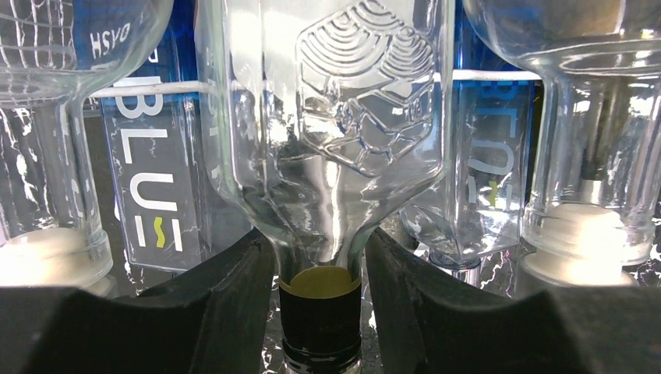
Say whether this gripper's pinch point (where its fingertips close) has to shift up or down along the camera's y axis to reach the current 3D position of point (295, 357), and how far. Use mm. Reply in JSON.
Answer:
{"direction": "down", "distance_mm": 40}

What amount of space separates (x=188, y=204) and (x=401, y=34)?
137 mm

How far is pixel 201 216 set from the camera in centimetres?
18.3

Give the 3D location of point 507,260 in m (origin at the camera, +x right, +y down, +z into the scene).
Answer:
(0.156, 0.060, 0.285)

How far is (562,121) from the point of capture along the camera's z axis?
4.08 inches

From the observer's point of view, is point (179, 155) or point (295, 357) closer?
point (295, 357)

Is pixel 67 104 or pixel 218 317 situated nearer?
pixel 218 317

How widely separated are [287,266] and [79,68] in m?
0.08

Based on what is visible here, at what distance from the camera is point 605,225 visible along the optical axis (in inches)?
3.95

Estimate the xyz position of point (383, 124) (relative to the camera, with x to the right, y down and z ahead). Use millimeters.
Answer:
(17, -19, 97)

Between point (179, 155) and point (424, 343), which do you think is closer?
point (424, 343)

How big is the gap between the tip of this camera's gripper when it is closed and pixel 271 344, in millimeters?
191

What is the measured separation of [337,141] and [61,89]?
3.05 inches

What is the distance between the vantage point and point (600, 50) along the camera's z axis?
0.310 feet

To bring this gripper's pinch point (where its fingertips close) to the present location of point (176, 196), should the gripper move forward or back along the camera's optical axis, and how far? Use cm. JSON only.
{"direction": "forward", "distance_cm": 2.8}

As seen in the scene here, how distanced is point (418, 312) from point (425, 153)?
5.2 centimetres

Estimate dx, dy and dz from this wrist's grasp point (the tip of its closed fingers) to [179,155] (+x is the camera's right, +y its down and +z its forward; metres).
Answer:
(-0.072, -0.036, 0.023)

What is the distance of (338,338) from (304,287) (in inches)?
0.87

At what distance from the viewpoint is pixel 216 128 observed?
3.98 inches

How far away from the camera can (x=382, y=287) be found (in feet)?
0.35

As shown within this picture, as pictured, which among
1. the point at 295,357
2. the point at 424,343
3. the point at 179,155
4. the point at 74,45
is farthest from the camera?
the point at 179,155

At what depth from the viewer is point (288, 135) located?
0.10 meters

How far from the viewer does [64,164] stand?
0.317ft

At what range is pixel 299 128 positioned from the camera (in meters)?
0.10

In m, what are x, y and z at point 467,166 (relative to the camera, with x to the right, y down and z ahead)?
(0.083, -0.014, 0.195)

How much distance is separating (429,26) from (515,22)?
1.42 inches

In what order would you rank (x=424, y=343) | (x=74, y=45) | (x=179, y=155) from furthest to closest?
(x=179, y=155) > (x=74, y=45) > (x=424, y=343)
